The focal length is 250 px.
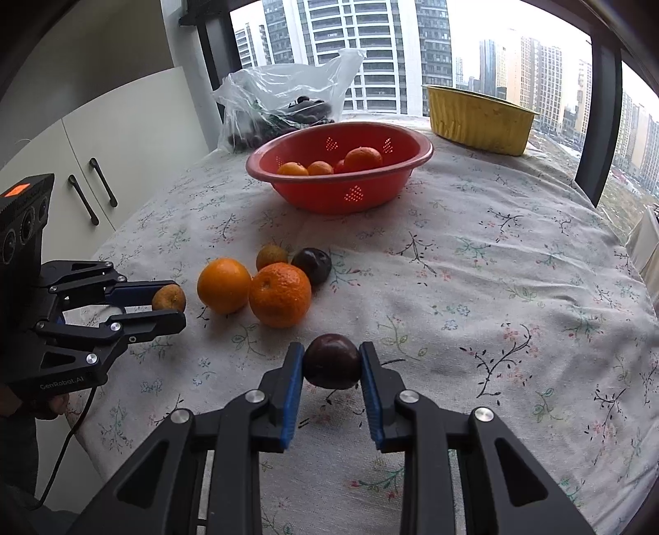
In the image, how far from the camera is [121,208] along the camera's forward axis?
0.405 meters

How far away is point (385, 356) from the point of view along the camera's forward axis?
0.457 feet

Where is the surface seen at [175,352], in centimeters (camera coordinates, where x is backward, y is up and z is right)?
(-16.0, -5.0, -11.7)

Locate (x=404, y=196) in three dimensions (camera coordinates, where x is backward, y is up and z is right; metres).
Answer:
(-0.244, 0.093, 0.077)

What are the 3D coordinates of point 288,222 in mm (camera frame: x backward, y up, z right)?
(-242, 63, -42)

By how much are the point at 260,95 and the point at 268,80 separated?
42mm

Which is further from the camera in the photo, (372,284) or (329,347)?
(372,284)

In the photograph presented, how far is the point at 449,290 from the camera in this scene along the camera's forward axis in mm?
162

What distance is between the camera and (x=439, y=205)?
0.759ft

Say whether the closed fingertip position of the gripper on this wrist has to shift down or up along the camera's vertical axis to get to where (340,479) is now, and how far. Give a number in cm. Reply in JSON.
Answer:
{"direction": "down", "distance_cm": 5.9}

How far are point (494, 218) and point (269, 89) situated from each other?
19.56 inches

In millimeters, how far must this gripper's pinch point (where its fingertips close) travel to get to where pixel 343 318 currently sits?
34

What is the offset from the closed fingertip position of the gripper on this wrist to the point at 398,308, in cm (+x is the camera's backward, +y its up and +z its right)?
(-2.8, 2.3, 4.2)

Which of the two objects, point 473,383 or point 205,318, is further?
point 205,318

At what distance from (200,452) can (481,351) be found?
0.148m

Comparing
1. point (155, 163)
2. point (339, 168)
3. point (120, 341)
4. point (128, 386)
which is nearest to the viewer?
point (120, 341)

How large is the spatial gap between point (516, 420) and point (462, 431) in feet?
0.237

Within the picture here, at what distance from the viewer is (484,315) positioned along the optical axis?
0.472 ft

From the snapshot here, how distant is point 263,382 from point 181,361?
0.105 meters

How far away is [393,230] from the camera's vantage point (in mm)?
210

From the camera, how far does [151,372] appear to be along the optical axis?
0.491 feet

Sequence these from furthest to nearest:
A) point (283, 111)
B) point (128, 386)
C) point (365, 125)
1. point (283, 111)
2. point (365, 125)
3. point (128, 386)

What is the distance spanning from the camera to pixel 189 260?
22.3cm

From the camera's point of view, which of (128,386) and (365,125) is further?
(365,125)

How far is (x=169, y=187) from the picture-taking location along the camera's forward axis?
1.329ft

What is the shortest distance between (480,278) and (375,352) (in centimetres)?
11.4

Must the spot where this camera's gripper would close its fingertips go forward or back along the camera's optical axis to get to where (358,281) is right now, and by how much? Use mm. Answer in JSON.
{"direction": "forward", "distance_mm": 47}
